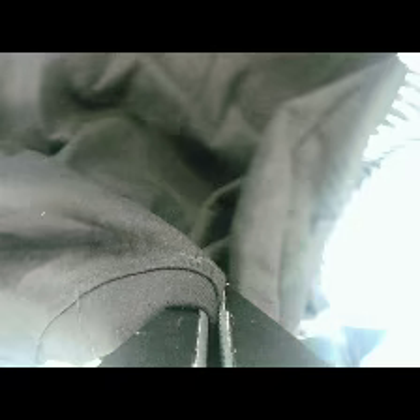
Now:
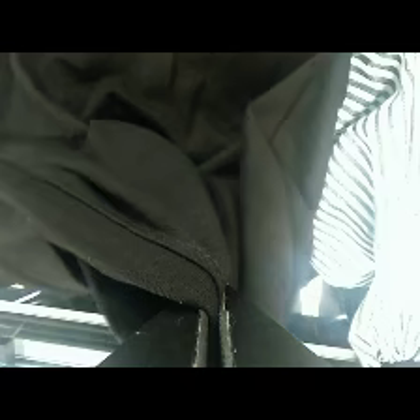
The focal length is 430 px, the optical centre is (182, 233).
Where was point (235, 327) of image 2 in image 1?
on the gripper
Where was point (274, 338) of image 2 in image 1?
on the gripper
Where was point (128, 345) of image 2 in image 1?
on the gripper
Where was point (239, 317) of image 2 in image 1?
on the gripper
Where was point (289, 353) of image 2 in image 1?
on the gripper
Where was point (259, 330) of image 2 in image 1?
on the gripper
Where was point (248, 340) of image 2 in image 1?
on the gripper
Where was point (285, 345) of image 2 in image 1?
on the gripper
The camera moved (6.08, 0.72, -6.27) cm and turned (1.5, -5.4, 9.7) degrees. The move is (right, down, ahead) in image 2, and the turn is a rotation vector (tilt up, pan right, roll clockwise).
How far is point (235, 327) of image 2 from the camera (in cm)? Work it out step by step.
In image 1: it moves with the camera, so can't triangulate
Depth ≈ 12.6 cm
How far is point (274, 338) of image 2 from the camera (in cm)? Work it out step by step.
In image 1: it moves with the camera, so can't triangulate
Depth ≈ 11.4 cm
